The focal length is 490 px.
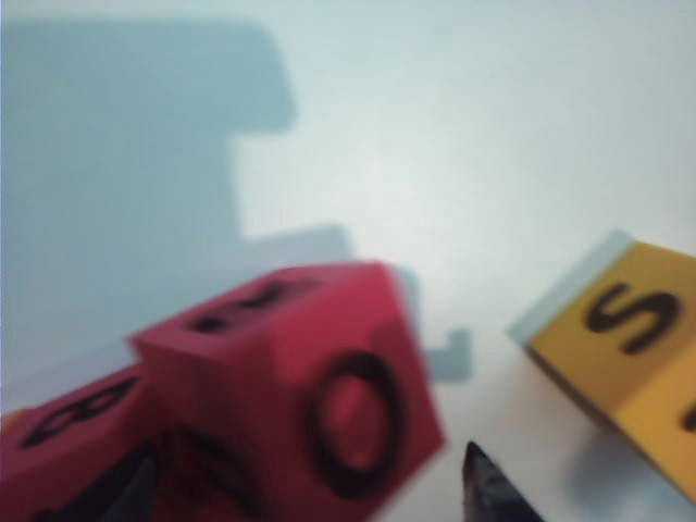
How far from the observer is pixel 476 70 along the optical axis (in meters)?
0.15

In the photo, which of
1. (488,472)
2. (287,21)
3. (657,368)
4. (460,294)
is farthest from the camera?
(460,294)

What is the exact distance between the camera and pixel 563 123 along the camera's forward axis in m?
0.16

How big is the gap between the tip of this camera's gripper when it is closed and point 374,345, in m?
0.03

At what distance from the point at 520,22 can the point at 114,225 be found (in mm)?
138

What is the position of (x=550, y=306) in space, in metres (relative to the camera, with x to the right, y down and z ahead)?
(0.066, 0.015, 0.168)

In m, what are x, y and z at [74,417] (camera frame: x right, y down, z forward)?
(-0.077, 0.042, 0.136)

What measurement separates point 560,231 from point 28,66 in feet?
0.56

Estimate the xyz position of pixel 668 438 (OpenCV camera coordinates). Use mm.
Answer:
(78, 44, 124)

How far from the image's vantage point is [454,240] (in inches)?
6.38

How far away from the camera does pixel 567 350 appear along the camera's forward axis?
0.15m

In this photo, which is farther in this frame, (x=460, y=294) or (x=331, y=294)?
(x=460, y=294)

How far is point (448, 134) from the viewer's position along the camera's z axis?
0.507 feet

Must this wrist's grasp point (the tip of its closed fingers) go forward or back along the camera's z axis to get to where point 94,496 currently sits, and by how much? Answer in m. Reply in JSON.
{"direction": "back", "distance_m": 0.018}

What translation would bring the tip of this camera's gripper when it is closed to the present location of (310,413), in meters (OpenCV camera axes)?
(0.000, -0.008, 0.002)

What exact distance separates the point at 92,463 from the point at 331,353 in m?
0.06

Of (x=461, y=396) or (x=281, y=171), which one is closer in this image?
(x=281, y=171)

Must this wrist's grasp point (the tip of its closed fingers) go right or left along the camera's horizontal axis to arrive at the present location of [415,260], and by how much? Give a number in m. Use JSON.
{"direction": "right", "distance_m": 0.029}

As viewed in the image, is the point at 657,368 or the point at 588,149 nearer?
the point at 657,368

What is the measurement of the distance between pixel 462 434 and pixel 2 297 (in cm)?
15.9

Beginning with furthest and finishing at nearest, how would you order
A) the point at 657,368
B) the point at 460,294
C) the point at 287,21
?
the point at 460,294 → the point at 287,21 → the point at 657,368

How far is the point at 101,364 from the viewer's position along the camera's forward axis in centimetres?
16.3

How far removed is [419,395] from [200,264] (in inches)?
3.32

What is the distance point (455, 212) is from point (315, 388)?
0.09 meters

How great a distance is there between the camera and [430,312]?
16.7 centimetres

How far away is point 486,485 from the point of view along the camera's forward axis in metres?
0.08

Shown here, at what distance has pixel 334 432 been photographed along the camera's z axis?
9.9 cm
